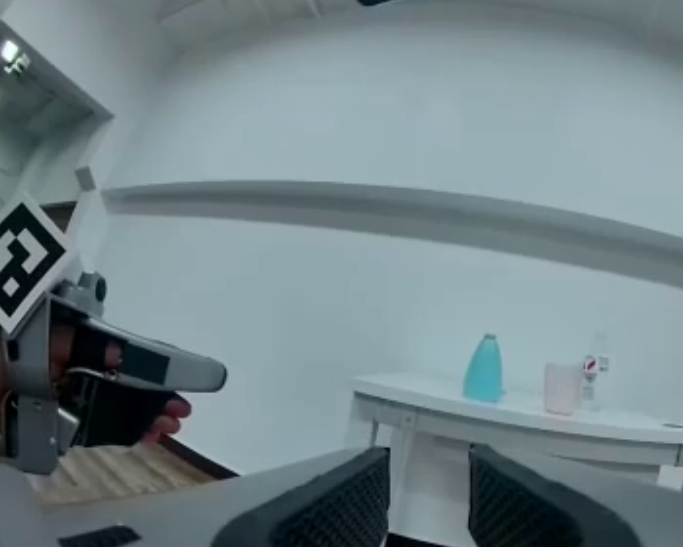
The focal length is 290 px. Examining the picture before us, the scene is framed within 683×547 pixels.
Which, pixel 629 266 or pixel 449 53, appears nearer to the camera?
pixel 629 266

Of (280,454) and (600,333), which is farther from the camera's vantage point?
(280,454)

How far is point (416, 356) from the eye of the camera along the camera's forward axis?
1.096 meters

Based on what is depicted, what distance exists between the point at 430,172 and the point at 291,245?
0.737m

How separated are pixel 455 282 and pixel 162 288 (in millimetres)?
1719

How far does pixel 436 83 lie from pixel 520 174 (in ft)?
2.231

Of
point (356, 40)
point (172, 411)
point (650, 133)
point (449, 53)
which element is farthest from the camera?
point (356, 40)

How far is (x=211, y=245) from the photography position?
172.8 cm

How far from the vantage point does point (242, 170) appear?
1597 millimetres

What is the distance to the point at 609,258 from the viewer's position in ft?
2.884

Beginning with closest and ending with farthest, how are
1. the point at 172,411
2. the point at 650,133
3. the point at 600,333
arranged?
the point at 172,411 < the point at 600,333 < the point at 650,133

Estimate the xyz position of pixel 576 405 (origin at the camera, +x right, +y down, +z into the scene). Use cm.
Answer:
(42.8, 24.7, 40.0)

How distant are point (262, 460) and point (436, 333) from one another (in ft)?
3.239

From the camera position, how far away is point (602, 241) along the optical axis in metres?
0.911

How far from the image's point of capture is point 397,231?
1.289 m

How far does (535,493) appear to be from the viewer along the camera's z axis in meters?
0.053

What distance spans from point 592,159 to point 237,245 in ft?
5.776

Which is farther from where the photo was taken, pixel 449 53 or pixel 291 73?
pixel 291 73

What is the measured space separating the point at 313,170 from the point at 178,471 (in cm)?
161.3

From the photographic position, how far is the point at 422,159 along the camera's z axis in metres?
1.191

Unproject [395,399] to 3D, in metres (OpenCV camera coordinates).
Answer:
(0.088, 0.224, 0.491)

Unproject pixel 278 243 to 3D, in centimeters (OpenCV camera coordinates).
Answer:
(-31.9, -15.1, 152.9)

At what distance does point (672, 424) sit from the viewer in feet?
1.055
